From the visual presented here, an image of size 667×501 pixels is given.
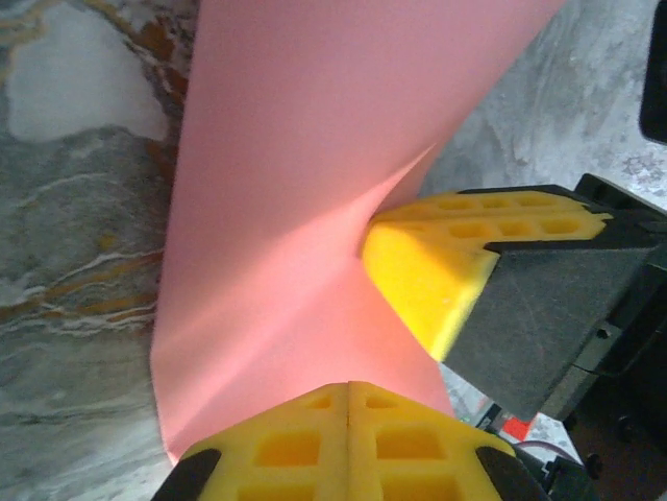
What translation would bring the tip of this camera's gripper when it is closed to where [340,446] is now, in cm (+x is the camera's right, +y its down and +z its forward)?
(-0.1, -0.5, -2.9)

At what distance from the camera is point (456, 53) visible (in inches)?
5.04

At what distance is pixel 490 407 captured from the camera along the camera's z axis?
45.3 cm

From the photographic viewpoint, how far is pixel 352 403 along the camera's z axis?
78 mm

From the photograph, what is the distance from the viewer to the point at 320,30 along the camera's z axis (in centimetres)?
8.3

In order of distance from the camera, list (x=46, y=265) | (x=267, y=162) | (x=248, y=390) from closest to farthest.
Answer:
(x=46, y=265), (x=267, y=162), (x=248, y=390)

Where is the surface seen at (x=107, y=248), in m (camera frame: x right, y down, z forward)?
(-0.039, 0.000, 0.068)

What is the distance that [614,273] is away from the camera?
0.315 ft

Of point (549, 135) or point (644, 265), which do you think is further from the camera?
point (549, 135)

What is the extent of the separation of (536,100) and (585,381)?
149mm

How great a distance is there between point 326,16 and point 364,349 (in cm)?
11.1

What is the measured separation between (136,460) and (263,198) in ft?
0.210

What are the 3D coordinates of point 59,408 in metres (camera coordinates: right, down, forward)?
(-0.049, 0.028, 0.071)

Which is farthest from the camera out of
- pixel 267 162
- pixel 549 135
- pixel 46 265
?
pixel 549 135

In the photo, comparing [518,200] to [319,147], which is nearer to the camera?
[319,147]

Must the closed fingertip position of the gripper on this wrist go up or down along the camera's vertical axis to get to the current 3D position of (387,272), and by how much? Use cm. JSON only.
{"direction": "up", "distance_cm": 2.9}

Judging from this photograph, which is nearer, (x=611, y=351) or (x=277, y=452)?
(x=277, y=452)

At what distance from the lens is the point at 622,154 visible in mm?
554

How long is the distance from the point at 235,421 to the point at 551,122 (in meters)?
0.237

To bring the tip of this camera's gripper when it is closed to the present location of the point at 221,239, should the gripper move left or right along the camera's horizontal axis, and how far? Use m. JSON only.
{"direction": "left", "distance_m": 0.026}

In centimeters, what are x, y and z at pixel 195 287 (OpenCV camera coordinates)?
(-3.0, 0.8, 8.4)

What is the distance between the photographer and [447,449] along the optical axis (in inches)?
2.46

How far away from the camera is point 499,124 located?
0.181 meters

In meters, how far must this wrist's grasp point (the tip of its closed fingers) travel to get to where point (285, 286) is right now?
0.033

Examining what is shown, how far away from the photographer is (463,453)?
0.200ft

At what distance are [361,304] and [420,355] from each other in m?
0.074

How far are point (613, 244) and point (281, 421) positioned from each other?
8.5cm
